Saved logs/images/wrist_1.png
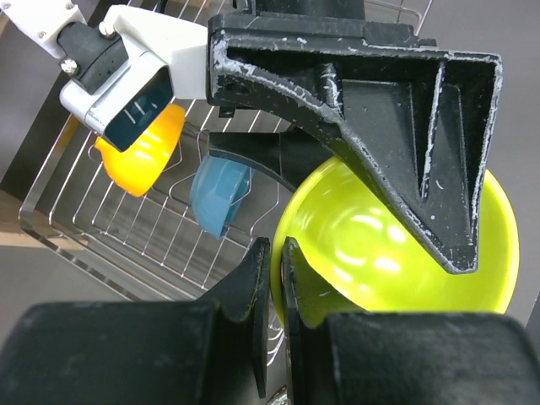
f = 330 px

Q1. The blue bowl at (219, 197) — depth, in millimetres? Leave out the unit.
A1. 310

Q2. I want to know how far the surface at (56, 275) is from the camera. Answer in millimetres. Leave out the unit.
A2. 451

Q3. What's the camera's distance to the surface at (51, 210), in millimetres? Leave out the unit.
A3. 471

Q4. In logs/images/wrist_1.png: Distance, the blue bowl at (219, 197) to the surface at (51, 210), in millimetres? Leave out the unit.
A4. 314

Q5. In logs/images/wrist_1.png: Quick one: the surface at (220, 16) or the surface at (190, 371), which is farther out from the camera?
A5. surface at (220, 16)

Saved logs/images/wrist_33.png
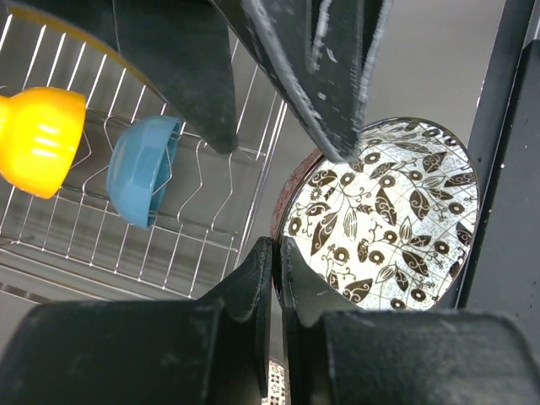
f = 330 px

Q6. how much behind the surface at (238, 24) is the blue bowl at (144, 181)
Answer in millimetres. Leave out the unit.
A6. 209

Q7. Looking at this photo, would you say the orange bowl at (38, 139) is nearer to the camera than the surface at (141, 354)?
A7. no

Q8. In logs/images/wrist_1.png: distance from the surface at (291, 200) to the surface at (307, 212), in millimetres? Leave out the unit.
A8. 33

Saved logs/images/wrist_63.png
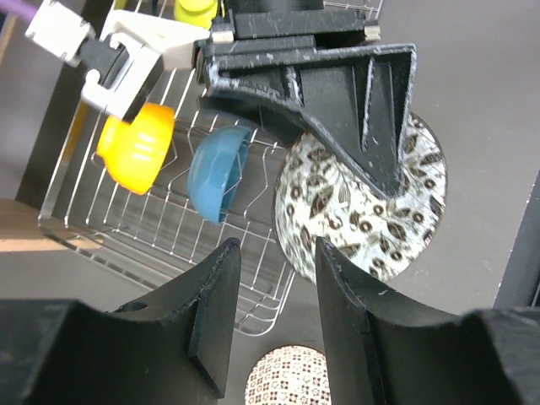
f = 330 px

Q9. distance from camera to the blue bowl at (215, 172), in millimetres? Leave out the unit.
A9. 340

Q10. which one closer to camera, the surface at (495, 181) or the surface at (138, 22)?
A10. surface at (138, 22)

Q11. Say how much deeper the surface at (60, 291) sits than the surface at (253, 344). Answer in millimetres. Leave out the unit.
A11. 93

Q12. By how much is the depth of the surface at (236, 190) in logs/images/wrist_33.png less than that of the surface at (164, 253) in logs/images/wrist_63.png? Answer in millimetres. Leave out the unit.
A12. 74

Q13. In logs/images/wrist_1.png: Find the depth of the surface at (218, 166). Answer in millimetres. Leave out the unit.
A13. 312

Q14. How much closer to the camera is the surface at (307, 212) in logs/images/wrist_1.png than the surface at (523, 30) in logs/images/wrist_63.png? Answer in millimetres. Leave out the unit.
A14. 203

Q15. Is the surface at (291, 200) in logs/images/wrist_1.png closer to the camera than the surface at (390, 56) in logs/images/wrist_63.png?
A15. yes

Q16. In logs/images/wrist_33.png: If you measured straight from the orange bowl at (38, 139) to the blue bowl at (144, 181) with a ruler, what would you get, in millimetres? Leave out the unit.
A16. 99

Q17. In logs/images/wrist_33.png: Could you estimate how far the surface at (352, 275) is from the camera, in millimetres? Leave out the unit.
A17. 175

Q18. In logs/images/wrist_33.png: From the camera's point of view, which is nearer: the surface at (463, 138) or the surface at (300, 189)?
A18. surface at (300, 189)

